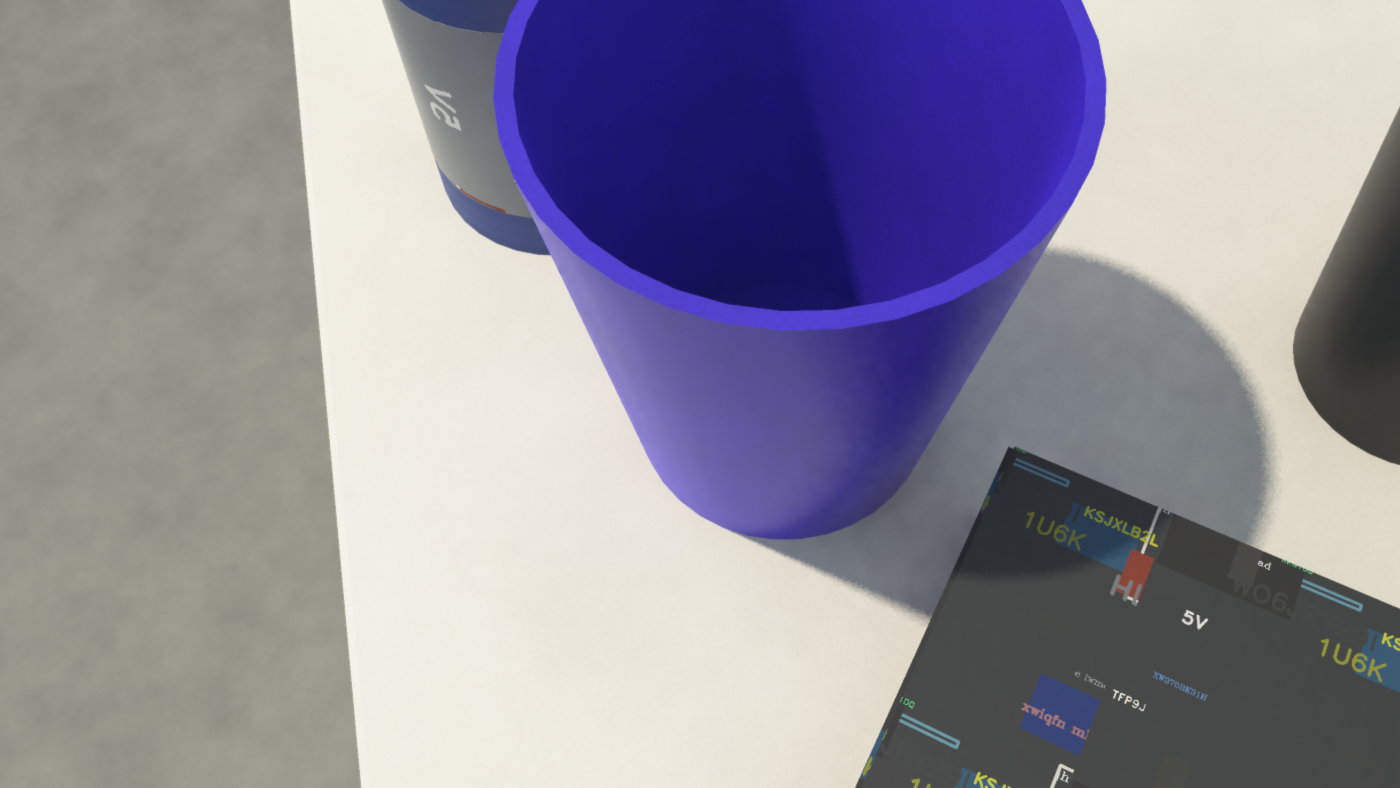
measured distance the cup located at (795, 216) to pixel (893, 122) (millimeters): 37
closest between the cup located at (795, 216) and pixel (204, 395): cup located at (795, 216)
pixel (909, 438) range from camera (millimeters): 240
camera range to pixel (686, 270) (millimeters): 291
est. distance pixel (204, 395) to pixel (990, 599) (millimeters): 866
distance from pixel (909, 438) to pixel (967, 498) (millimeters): 50
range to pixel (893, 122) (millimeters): 257
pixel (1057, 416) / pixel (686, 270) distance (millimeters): 86
